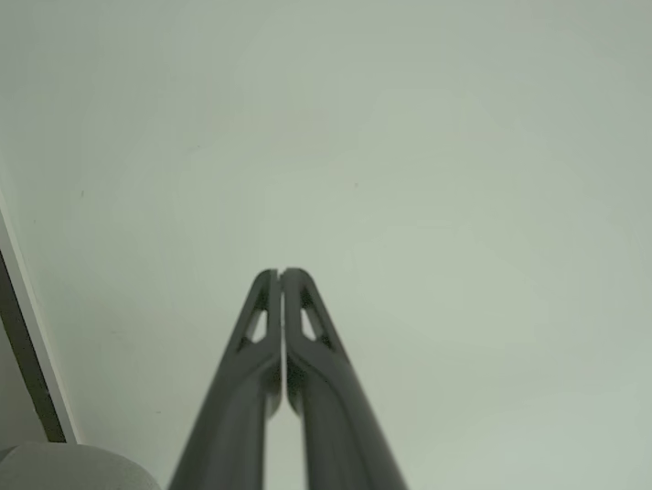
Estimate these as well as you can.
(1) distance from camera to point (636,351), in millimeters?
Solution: I'd say 862 mm.
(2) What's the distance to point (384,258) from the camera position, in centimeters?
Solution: Close to 73.4 cm.
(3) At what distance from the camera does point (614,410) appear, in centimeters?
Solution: It's 94.0 cm away.
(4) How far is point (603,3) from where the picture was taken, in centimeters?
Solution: It's about 57.5 cm away.
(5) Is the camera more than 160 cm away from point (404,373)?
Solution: No.
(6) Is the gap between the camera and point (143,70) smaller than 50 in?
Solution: Yes.
